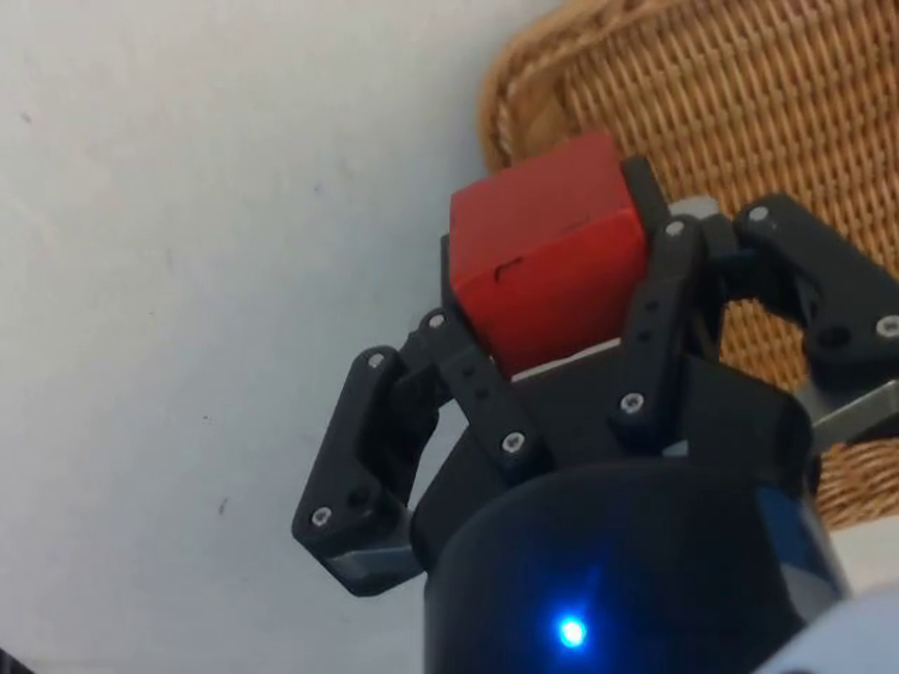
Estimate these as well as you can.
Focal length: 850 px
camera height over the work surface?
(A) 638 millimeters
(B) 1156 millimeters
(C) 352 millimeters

(C) 352 millimeters

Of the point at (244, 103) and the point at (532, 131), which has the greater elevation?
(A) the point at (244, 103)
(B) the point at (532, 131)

(B) the point at (532, 131)

